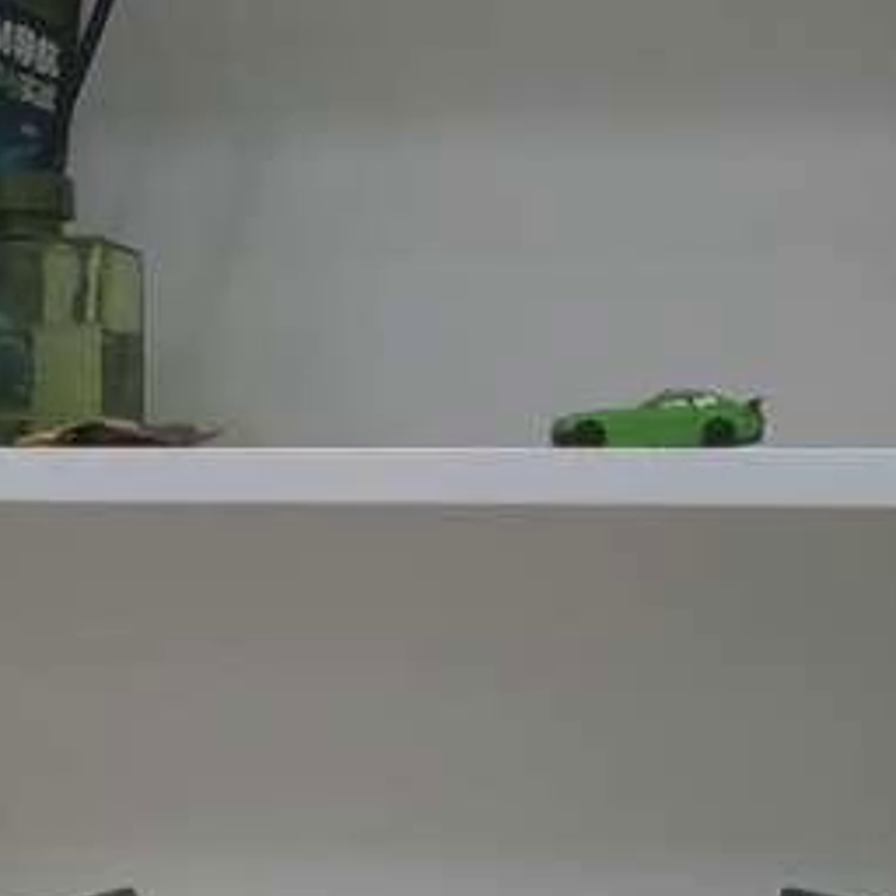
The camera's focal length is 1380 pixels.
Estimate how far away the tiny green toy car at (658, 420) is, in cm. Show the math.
True size ≈ 7.9 cm
Edge pixels: (558, 420), (764, 420)
Size in the image = 764 - 558 = 206 px
Depth = focal length · true size / size in the image = 1380 · 7.9 / 206 = 52.9 cm
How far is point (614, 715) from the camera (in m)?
0.69
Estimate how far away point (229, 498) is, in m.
0.46
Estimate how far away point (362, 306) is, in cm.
68.2
